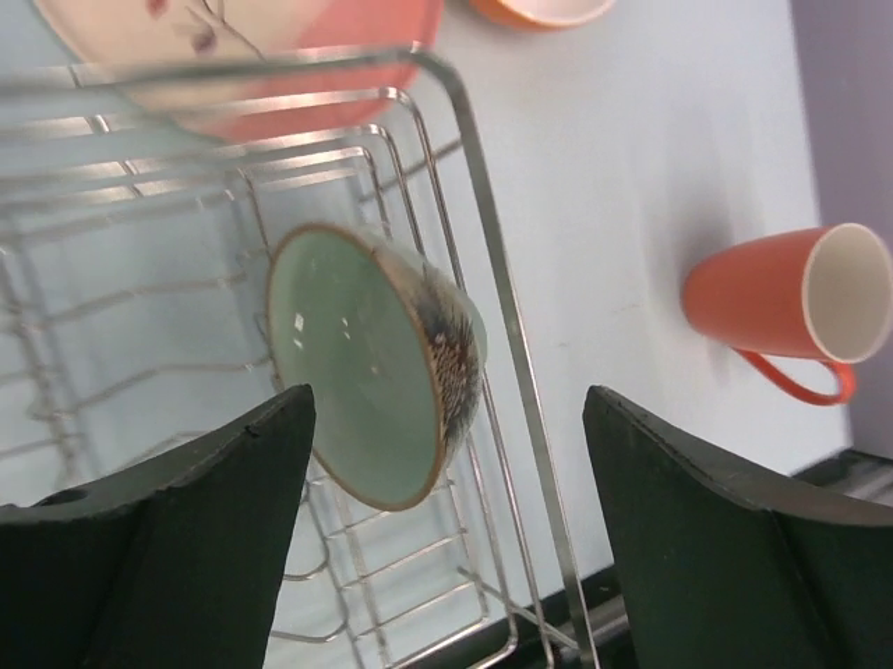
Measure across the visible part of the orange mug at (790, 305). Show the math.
Physical span ~ 11.4 cm
Opposite edges: (751, 362), (849, 223)
Span in pixels = sqrt((849 - 751)**2 + (362 - 223)**2) = 170 px
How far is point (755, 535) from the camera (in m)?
0.066
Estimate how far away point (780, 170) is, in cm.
43.4
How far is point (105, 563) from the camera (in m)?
0.062
